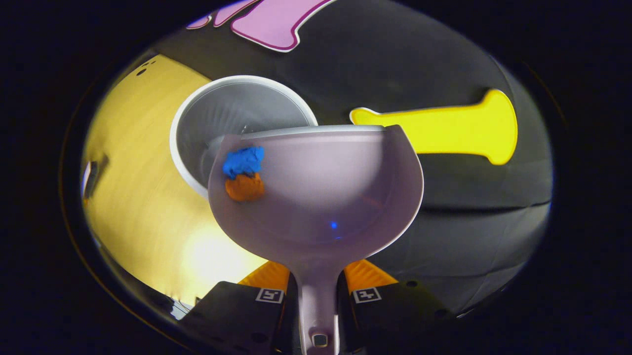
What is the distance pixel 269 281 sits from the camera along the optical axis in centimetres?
8.2

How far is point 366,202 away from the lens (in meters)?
0.163

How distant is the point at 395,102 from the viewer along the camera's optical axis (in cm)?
18.6

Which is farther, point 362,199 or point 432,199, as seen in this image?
point 432,199

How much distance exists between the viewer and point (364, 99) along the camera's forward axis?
211 millimetres

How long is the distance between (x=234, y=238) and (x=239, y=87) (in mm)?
255

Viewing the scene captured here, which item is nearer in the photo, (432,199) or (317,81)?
(317,81)

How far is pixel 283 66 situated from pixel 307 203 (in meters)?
0.257

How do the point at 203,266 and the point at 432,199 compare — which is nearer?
the point at 203,266

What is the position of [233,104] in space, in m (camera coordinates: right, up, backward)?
(-0.151, 0.159, -0.225)

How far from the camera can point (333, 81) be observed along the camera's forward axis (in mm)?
199

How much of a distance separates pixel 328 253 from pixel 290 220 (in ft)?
0.189

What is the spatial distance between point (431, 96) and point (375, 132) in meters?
0.111

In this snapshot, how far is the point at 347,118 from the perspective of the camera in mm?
268

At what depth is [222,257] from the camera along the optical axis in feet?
0.987

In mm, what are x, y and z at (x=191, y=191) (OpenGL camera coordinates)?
(-295, -27, -286)

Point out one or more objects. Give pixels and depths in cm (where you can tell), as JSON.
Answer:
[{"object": "tabletop", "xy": [133, 187]}, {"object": "blue scrap", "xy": [243, 161], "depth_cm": 15.0}, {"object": "dustpan", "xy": [326, 197], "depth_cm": 16.9}, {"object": "bin", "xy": [217, 118], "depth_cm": 23.0}, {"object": "orange scrap", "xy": [244, 187], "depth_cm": 15.2}]

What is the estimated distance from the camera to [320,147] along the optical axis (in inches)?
6.90
